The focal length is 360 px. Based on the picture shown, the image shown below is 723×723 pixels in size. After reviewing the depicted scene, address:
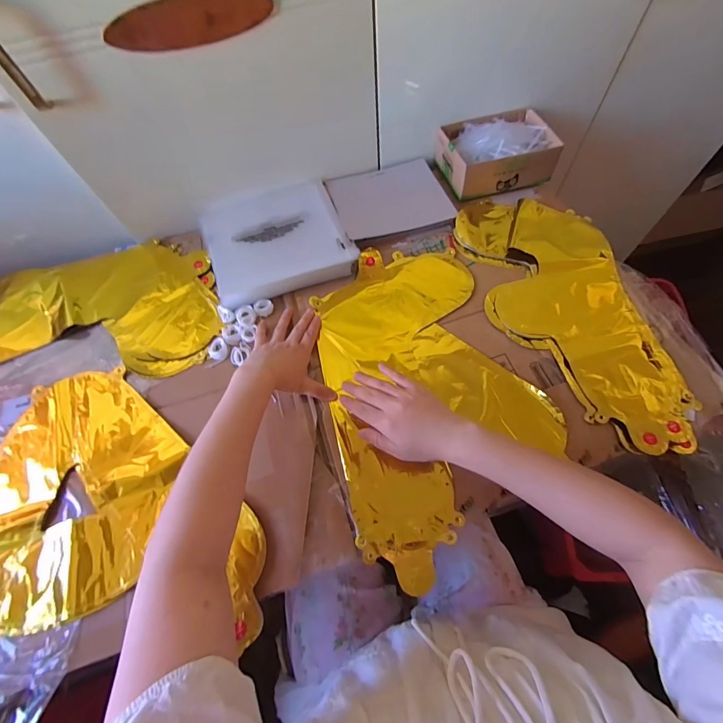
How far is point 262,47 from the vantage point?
0.541 metres

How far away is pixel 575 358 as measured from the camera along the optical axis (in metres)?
0.494

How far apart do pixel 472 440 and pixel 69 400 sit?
528mm

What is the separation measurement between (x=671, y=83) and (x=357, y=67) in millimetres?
935

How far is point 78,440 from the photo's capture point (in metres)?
0.489

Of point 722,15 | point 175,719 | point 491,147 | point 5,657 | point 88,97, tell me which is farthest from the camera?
point 722,15

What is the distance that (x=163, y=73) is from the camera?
0.491 metres

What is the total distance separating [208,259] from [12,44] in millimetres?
301

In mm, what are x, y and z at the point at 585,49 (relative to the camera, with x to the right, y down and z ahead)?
(421, -586, 625)

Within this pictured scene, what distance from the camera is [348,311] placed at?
1.802 ft

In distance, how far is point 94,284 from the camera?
0.598 meters

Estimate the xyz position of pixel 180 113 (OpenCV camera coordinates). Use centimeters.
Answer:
(-26.7, -37.0, 52.8)

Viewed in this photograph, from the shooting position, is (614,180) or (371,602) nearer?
(371,602)

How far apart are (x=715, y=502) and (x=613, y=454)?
1.404ft

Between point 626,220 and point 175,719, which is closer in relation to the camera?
point 175,719

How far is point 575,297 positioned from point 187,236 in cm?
66.0

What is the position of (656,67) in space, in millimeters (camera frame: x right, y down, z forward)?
(802, -799, 897)

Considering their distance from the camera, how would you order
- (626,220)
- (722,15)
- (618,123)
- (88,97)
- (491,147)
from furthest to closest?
(626,220)
(618,123)
(722,15)
(491,147)
(88,97)

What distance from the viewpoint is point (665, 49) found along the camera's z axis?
2.848ft

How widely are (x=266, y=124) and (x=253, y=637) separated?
0.711m

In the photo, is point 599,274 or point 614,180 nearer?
point 599,274

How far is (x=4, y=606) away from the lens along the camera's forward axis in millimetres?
421

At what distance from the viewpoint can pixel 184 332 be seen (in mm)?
544
